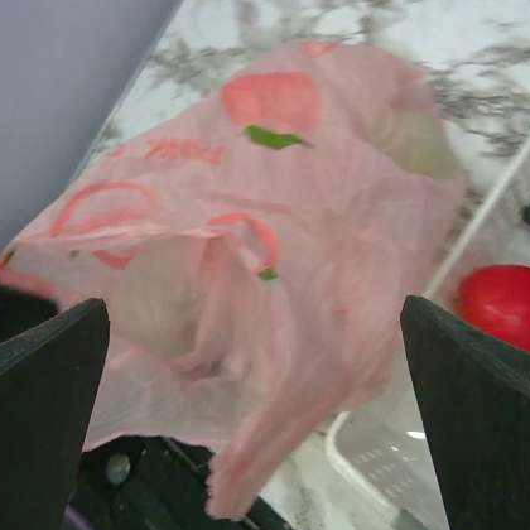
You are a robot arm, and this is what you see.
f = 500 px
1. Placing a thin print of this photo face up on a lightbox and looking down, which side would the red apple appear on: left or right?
Right
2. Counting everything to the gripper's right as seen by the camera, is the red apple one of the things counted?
Yes
